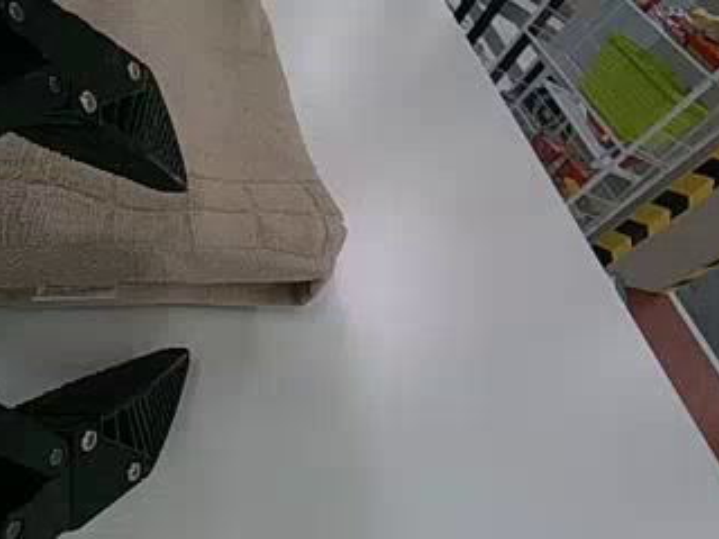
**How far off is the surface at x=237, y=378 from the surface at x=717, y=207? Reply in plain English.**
Around 250.3 cm, point to point.

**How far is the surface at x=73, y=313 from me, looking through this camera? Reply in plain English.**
19.4 cm or so.

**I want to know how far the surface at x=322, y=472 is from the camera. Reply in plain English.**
About 20.8 cm from the camera.

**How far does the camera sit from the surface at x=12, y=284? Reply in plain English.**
The camera is 17.3 cm from the surface at x=12, y=284.

